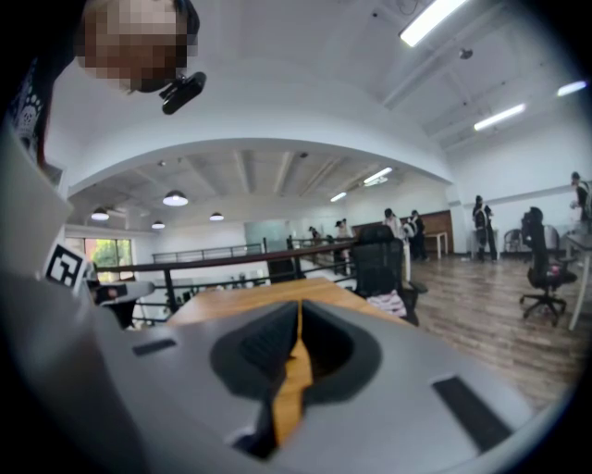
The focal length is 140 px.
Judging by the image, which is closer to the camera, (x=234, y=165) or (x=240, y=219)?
(x=234, y=165)

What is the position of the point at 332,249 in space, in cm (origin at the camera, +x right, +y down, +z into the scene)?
(35.5, 19.0, 145.4)

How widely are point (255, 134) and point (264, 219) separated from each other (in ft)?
16.050

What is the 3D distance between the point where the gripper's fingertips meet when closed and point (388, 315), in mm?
611

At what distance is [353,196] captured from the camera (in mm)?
5985

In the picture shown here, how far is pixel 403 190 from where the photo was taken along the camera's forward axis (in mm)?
4540

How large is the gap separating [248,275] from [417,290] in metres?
5.878

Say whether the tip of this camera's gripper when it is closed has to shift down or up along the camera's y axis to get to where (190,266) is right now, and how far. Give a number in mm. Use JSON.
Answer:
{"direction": "down", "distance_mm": 249}

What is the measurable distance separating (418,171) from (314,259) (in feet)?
12.018

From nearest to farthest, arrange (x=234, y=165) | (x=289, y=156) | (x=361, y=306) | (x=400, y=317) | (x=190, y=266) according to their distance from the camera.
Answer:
(x=361, y=306) < (x=400, y=317) < (x=190, y=266) < (x=289, y=156) < (x=234, y=165)

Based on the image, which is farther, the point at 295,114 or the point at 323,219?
the point at 323,219

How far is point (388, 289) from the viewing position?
1128 millimetres

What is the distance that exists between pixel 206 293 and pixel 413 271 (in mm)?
4059

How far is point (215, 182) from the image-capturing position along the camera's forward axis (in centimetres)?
518.9

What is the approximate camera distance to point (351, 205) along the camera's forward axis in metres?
6.082

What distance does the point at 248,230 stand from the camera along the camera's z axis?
227.96 inches

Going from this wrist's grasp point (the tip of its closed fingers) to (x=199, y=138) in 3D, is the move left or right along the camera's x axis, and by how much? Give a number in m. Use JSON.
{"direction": "left", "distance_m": 1.037}

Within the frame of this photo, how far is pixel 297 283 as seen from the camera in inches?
40.85

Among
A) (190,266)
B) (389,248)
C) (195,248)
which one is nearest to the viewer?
(190,266)

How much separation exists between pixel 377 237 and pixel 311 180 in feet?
16.269

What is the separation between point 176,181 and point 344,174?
6.674m

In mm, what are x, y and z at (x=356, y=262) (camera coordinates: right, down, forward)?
(559, 301, 1284)

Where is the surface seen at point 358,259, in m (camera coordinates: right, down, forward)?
(0.575, 0.272, 1.278)

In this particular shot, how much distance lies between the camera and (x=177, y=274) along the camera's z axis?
4839 millimetres

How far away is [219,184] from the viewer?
17.773ft

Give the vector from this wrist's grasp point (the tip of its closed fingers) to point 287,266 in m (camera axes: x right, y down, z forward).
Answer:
(-0.509, 1.424, 5.731)

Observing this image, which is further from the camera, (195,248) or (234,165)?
(195,248)
